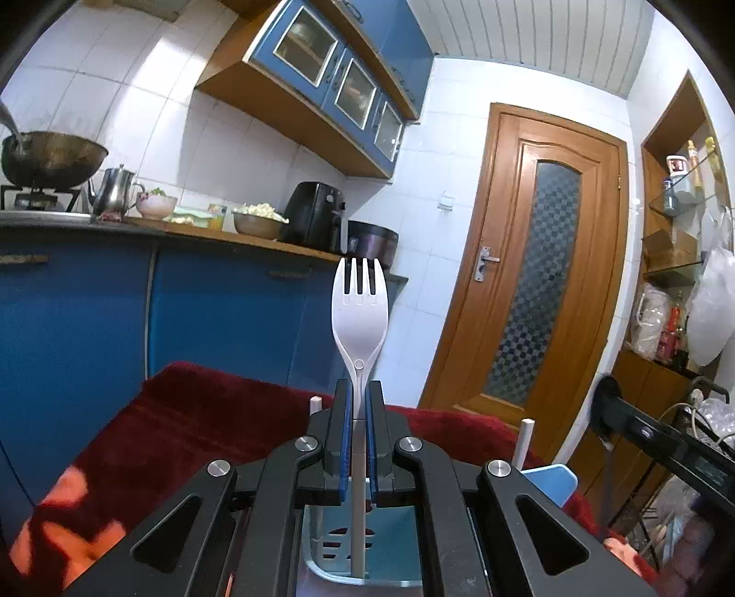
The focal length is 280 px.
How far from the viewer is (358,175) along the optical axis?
5.043 ft

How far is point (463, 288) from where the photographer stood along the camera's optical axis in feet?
4.46

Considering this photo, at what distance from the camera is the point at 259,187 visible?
1.09 meters

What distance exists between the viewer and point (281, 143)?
1.09 meters

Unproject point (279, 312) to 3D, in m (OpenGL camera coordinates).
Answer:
(-0.220, 0.005, -0.738)

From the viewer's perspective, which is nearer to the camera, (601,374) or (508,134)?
(601,374)

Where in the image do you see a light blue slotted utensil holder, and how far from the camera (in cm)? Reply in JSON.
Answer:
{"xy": [394, 541], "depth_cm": 13.3}

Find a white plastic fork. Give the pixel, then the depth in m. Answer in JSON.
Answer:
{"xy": [359, 302], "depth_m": 0.128}

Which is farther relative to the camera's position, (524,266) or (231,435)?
(524,266)

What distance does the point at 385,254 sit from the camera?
4.419 feet

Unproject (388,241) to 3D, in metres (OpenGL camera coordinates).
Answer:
(0.130, 0.347, -1.326)

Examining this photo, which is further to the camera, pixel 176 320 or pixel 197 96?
pixel 197 96

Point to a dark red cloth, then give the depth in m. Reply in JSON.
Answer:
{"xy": [206, 413], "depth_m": 0.283}

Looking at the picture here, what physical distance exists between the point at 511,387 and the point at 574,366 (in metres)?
0.36

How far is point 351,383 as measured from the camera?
0.12m

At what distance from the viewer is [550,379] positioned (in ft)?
3.85

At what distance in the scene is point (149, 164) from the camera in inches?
24.97

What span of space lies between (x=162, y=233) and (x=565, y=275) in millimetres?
1534

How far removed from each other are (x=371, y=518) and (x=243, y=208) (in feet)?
3.00

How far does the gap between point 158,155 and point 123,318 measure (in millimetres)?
663
